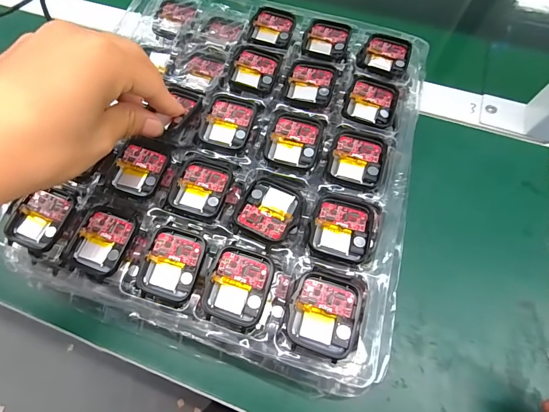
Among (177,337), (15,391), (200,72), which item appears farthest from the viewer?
(15,391)

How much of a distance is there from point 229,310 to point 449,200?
0.221m

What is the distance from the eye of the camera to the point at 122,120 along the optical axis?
21.1 cm

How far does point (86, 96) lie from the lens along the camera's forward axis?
0.164 m

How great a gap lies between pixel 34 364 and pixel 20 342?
0.235 feet

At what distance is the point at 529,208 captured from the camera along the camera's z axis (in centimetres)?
31.2

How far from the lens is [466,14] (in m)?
0.683

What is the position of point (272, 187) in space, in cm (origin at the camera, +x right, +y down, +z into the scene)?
(-0.3, -1.3, 23.5)

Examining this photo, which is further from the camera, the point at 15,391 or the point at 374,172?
the point at 15,391

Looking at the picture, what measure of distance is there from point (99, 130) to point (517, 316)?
31.7 centimetres

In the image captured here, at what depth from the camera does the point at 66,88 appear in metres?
0.158

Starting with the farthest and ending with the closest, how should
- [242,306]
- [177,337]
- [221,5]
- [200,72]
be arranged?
[221,5] → [200,72] → [177,337] → [242,306]

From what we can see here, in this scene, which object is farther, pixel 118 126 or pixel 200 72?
pixel 200 72

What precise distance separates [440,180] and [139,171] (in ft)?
0.855

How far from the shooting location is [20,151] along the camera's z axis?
0.149 metres

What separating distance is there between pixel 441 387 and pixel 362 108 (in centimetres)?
20.8

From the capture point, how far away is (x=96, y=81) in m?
0.166

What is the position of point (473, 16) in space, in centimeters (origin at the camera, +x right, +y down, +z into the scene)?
(37.5, -36.6, 67.7)

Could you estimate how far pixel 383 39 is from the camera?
298mm

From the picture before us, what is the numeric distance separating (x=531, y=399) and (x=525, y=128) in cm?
23.1

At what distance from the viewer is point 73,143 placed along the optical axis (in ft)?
0.552

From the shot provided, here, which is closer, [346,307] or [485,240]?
[346,307]

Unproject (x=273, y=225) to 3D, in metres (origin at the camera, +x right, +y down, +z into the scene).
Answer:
(-0.002, 0.012, 0.221)
